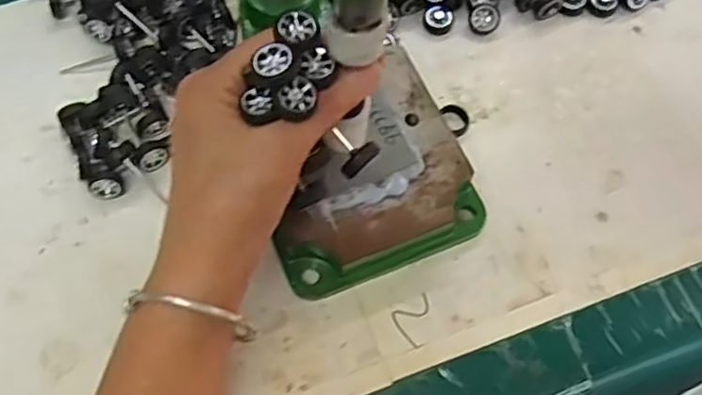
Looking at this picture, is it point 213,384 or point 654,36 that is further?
point 654,36

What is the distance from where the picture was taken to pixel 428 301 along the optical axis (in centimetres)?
37.5

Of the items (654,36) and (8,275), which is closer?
(8,275)

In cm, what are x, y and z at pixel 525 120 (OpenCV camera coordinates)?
(10.7, -4.8, 42.3)

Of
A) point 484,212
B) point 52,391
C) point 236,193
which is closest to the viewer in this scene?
point 236,193

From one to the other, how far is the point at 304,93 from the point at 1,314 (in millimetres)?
213

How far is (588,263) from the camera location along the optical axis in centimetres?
38.8

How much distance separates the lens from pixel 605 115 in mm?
422

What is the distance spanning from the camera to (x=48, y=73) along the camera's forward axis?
0.421 m

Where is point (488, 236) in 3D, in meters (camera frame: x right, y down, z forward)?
(0.077, 0.021, 0.392)

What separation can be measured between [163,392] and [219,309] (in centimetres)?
3.9

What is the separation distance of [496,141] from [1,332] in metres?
0.300

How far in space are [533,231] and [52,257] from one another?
0.893 feet

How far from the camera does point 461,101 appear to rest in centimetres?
42.4

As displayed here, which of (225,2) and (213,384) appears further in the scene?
(225,2)

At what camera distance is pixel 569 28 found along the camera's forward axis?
1.475ft

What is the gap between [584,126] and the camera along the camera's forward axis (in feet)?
1.383

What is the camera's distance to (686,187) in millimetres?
408

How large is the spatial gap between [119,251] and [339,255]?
127 mm

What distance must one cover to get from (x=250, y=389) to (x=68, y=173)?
168 mm

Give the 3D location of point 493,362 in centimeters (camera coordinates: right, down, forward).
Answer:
(7.4, 8.5, 36.4)

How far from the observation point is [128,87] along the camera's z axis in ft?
1.318

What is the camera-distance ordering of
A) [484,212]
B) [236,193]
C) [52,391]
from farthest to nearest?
1. [484,212]
2. [52,391]
3. [236,193]
